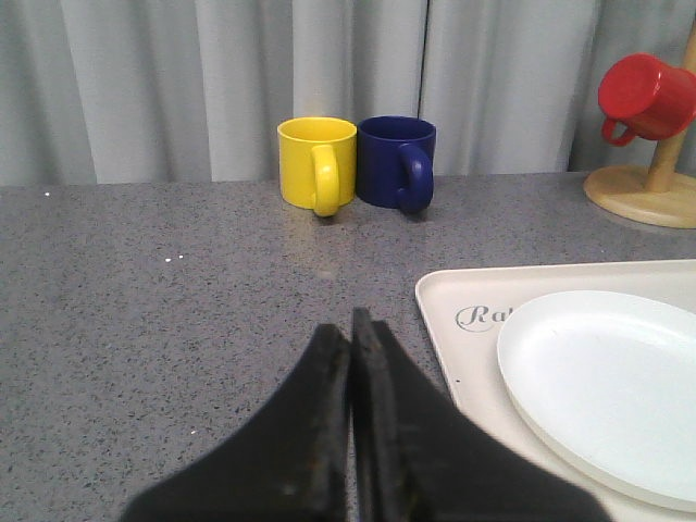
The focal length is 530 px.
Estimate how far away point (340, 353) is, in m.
0.103
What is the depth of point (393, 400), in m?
0.083
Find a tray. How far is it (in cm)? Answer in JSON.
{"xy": [464, 305], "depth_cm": 44.2}
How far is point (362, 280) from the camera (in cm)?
47.4
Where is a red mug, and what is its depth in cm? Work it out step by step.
Location: (646, 95)
Opposite edges: (647, 53), (647, 138)
Span in the image = 138 - 53 = 85 px
Physical span ≈ 8.3 cm
Distance from the camera = focal length * physical span / span in the image = 530 * 8.3 / 85 = 51.8 cm
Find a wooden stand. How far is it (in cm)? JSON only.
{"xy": [656, 196], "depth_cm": 60.9}
